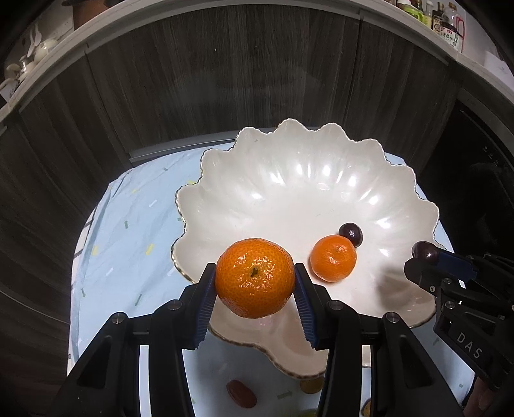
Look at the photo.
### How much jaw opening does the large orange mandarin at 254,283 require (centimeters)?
4 cm

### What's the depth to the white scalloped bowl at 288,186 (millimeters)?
262 mm

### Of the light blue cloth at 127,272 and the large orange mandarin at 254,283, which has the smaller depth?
The large orange mandarin

